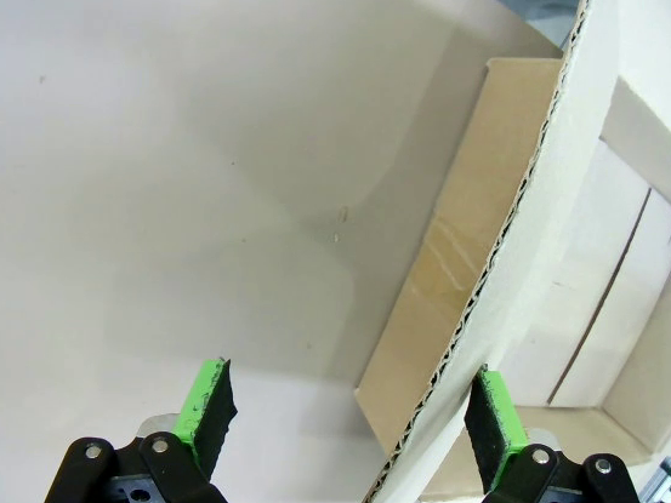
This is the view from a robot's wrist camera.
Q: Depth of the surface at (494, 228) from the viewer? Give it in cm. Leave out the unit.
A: 22.4
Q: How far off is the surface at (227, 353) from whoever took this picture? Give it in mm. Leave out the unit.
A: 275
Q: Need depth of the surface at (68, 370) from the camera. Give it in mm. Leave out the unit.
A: 244
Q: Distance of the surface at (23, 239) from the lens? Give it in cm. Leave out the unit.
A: 21.1
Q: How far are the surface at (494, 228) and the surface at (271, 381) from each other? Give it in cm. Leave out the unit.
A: 17.7
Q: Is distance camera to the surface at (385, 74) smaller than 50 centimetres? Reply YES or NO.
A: YES
